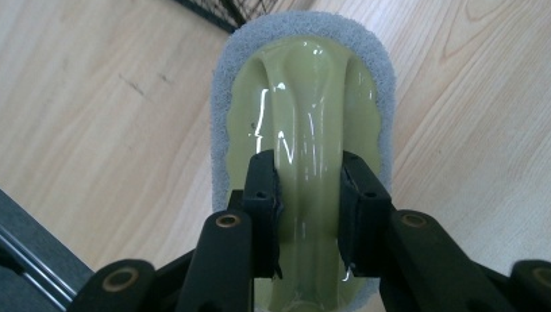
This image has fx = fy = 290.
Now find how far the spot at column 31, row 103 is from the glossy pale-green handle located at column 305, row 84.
11 inches
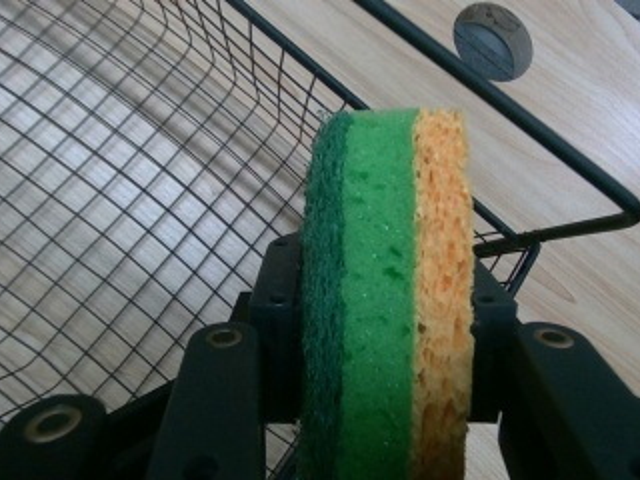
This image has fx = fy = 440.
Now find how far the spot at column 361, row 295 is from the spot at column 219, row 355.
1 inch
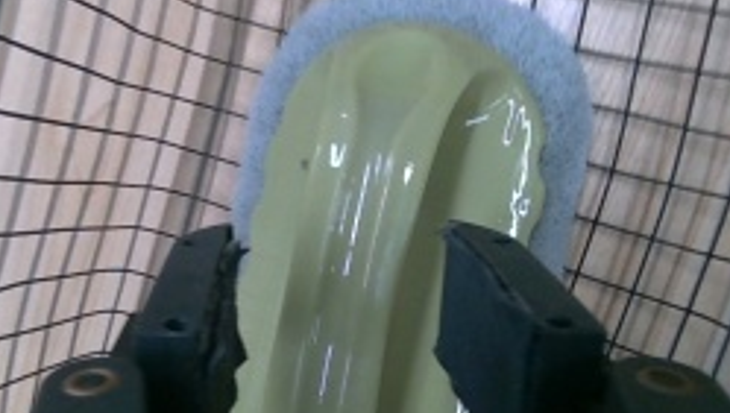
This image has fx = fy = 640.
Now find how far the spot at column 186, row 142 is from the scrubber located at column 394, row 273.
4 inches
